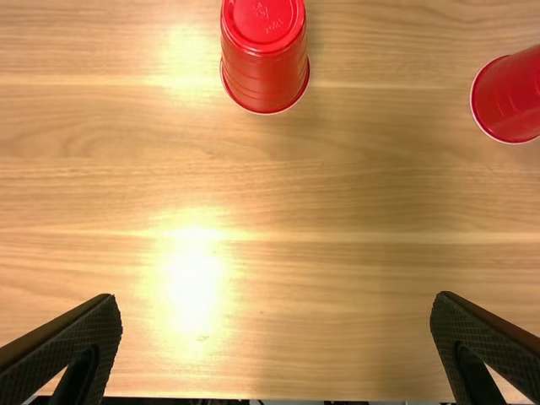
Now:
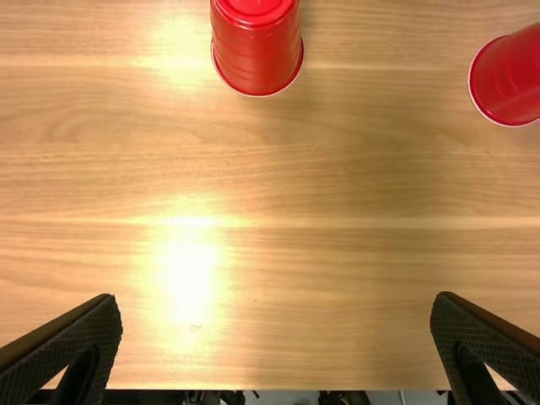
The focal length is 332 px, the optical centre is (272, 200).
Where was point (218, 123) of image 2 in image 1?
[226, 140]
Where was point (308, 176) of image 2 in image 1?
[313, 191]
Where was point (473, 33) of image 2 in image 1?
[475, 53]
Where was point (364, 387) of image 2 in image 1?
[368, 398]
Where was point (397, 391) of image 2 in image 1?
[402, 402]
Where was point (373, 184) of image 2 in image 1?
[377, 199]
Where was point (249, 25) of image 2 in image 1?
[257, 52]
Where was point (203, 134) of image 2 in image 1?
[212, 150]
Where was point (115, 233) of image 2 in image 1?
[126, 245]
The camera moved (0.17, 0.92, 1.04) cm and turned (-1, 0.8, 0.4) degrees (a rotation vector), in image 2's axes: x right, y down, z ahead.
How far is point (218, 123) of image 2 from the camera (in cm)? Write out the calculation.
In image 1: (226, 140)
Lens distortion: small
Corrected for the turn = (226, 140) rotated by (1, -0.8, -0.4) degrees = (221, 134)
Parallax in y = 134 − 123 = 11 px
Pixels from centre = 134 − 200 = -66 px
Depth = (focal length × move down − pixels from centre × move ahead) ÷ parallax = (332 × 0.92 − (-66) × 1.04) ÷ 11 = (305.44 − (-68.64)) ÷ 11 = 374.08 ÷ 11 = 34.0 cm
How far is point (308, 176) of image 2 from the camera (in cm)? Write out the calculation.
In image 1: (313, 191)
Lens distortion: small
Corrected for the turn = (313, 191) rotated by (1, -0.8, -0.4) degrees = (308, 185)
Parallax in y = 185 − 176 = 9 px, too small to triangulate
Depth ≈ 34.3 cm
